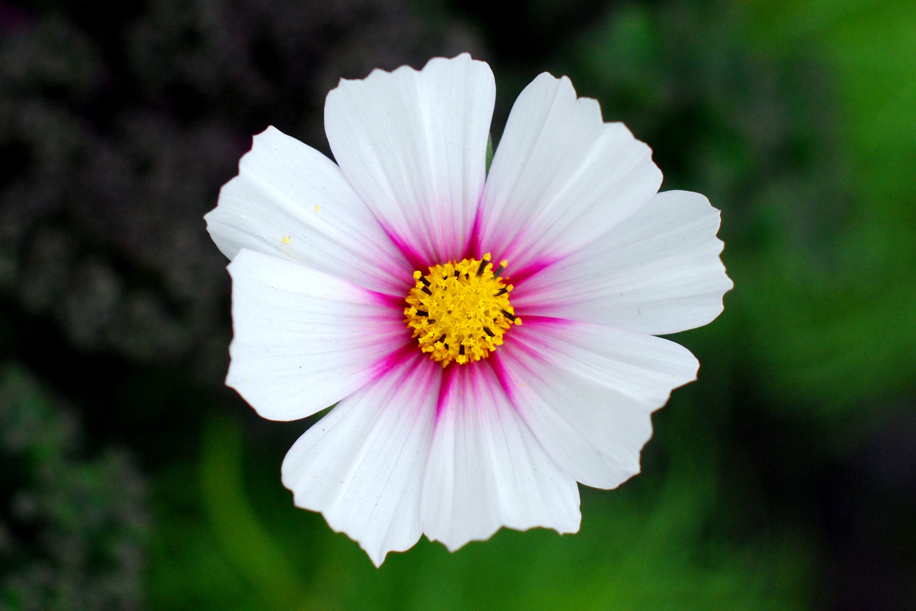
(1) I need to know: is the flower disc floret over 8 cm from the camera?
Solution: Yes.
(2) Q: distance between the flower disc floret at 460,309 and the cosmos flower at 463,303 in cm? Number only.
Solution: 0.1
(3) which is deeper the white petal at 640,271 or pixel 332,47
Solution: pixel 332,47
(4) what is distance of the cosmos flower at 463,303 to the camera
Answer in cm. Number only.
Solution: 15.3
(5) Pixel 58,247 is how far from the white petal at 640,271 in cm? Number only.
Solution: 11.0
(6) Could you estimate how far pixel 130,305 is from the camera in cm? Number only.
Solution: 20.0
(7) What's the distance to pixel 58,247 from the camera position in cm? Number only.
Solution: 19.8
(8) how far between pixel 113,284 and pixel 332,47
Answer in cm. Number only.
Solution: 6.1
